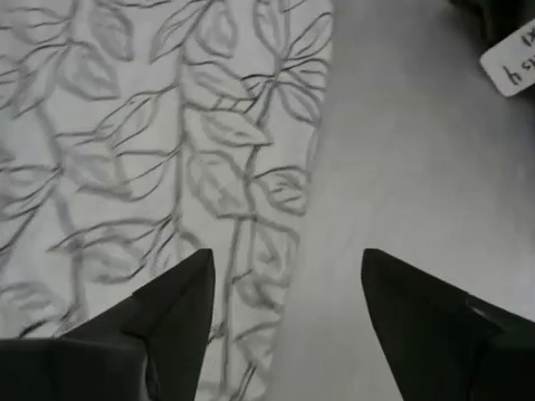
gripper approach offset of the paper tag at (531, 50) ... 0.16 m
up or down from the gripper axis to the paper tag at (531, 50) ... Up
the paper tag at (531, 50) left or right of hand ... Right
